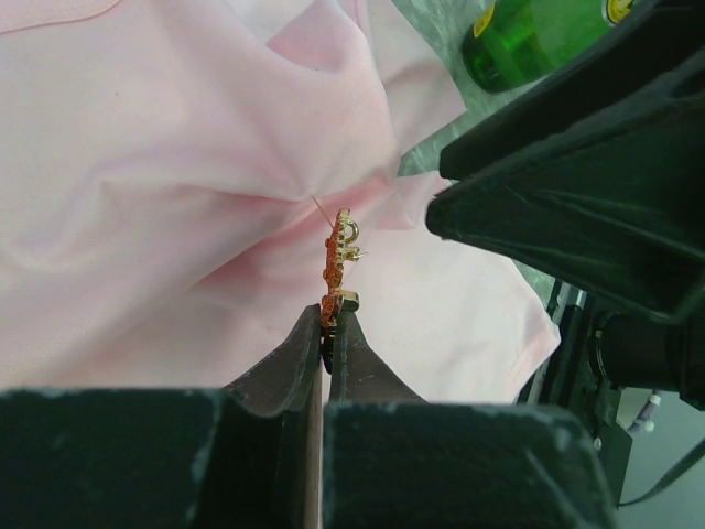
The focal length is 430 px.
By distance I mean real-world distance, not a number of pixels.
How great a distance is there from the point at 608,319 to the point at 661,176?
310mm

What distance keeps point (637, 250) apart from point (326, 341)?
0.10m

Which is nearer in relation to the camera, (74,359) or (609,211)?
(609,211)

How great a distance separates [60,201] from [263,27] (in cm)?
14.8

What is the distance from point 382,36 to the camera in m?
0.29

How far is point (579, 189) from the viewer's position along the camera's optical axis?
12.2 centimetres

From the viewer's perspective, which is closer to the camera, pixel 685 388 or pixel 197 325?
pixel 197 325

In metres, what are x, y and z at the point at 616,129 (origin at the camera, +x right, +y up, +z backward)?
(0.067, 0.035, -0.108)

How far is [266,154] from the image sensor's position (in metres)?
0.18

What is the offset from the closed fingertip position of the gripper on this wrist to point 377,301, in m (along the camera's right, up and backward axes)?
(0.022, -0.003, -0.119)

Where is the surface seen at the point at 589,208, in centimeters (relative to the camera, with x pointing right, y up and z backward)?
(6.9, 1.7, -12.4)

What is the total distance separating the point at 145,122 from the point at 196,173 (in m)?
0.03

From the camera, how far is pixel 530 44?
30.6 centimetres

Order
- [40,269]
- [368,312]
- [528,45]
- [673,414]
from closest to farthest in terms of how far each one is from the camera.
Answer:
[40,269] < [368,312] < [528,45] < [673,414]

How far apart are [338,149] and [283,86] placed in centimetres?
3.0

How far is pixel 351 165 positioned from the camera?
0.17 meters

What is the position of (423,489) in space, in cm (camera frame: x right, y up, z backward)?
(0.5, -1.5, -3.0)

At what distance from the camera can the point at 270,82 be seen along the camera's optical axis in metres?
0.16

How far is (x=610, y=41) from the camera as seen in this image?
5.45 inches

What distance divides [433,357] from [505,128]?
168mm

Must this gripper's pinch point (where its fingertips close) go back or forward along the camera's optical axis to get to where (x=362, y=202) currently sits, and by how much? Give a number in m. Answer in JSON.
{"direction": "forward", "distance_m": 0.043}

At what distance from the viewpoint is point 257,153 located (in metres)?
0.19

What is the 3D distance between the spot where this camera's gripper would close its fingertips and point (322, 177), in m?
0.06

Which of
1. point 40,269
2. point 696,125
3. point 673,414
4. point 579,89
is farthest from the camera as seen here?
point 673,414

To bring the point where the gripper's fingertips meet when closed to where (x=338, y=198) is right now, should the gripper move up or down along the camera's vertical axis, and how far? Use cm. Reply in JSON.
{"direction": "up", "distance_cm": 4.8}

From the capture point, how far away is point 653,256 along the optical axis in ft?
0.42
